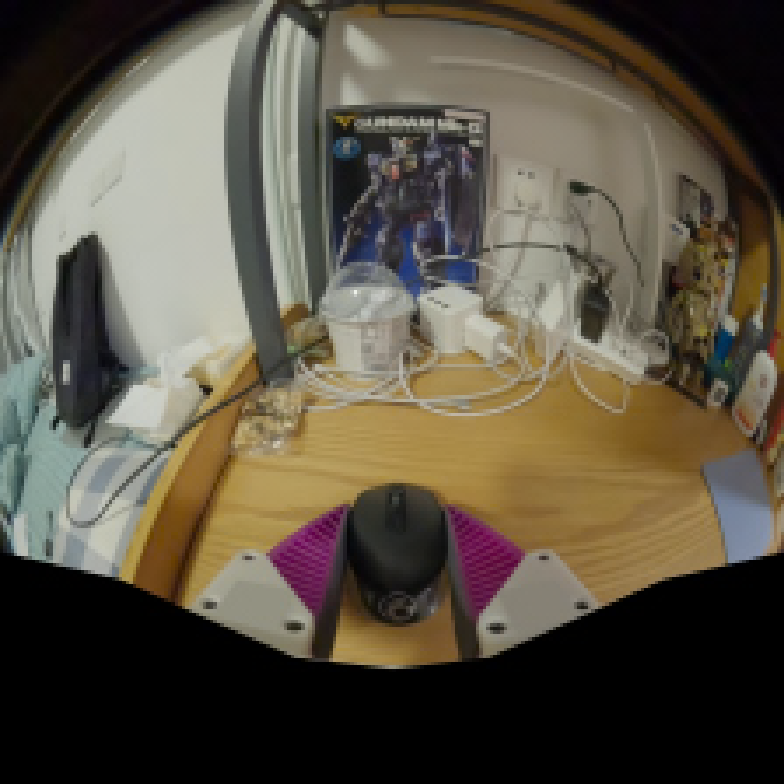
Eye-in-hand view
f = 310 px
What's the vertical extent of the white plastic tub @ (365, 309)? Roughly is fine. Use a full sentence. The white plastic tub @ (365, 309) rises 4 inches from the table.
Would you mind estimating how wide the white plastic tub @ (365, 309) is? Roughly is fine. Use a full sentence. Edge to edge, the white plastic tub @ (365, 309) spans 3 inches.
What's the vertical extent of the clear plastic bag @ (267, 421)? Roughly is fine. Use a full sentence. The clear plastic bag @ (267, 421) stands 1 inch high.
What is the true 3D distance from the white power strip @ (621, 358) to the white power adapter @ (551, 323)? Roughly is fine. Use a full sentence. The distance separating the white power strip @ (621, 358) and the white power adapter @ (551, 323) is roughly 5 inches.
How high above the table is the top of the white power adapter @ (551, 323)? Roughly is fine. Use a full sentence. Measured up from the table, the highest point of the white power adapter @ (551, 323) is at 3 inches.
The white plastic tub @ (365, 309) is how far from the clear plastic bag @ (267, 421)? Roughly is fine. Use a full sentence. The direct distance between the clear plastic bag @ (267, 421) and the white plastic tub @ (365, 309) works out to 5 inches.
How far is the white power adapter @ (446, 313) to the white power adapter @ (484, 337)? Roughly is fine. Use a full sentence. The white power adapter @ (484, 337) lies at a distance from the white power adapter @ (446, 313) of about 2 inches.
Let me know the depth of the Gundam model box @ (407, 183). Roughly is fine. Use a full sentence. The photo places the Gundam model box @ (407, 183) at a depth of 12 inches.
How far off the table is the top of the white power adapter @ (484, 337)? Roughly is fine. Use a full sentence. The top of the white power adapter @ (484, 337) is 2 inches above the table.
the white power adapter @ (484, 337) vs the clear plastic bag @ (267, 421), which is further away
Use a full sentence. Of the white power adapter @ (484, 337) and the clear plastic bag @ (267, 421), the camera is farther from the white power adapter.
